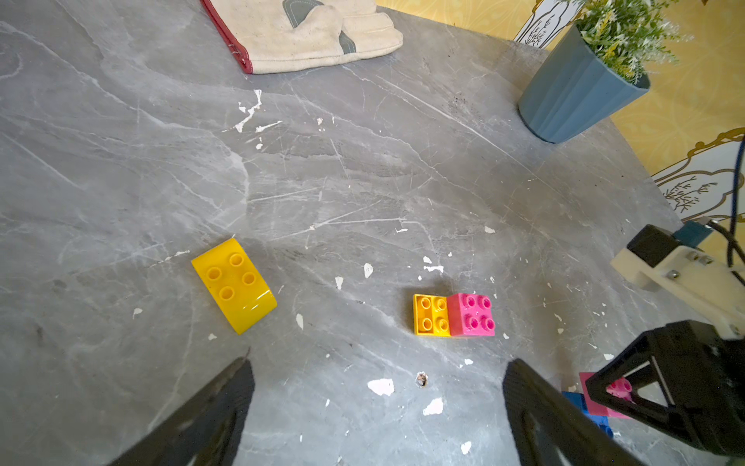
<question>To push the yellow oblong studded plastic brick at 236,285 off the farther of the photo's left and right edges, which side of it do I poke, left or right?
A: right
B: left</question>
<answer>B</answer>
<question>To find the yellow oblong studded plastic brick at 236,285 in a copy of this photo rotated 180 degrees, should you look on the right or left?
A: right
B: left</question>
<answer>A</answer>
